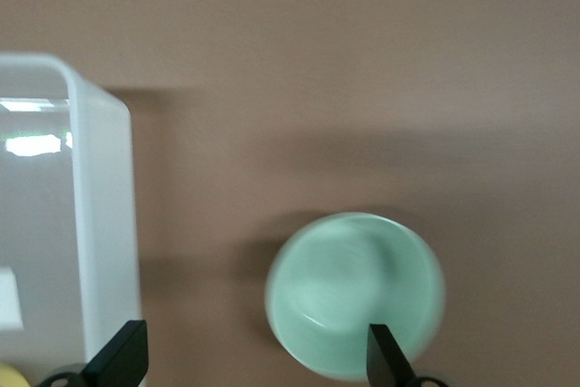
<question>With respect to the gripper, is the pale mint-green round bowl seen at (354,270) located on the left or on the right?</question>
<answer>right</answer>
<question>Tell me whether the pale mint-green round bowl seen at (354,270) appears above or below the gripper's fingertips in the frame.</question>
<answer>above</answer>
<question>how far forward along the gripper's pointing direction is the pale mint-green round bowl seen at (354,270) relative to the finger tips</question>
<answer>0.135 m</answer>
